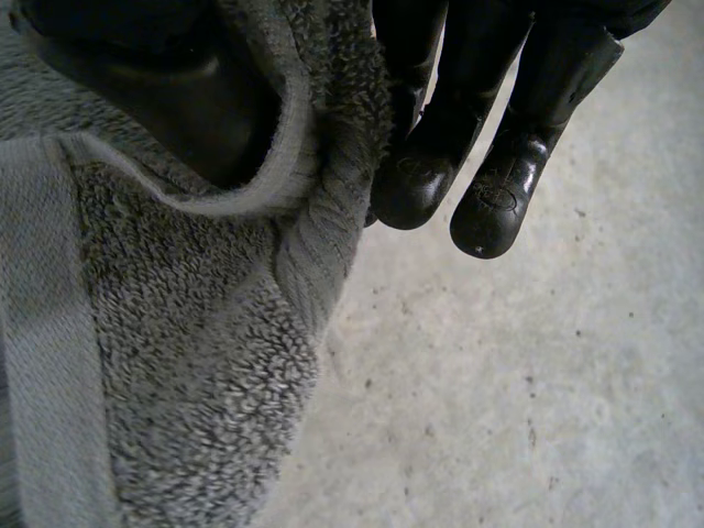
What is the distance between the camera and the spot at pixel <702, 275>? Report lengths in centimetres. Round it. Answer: Somewhere near 30 cm.
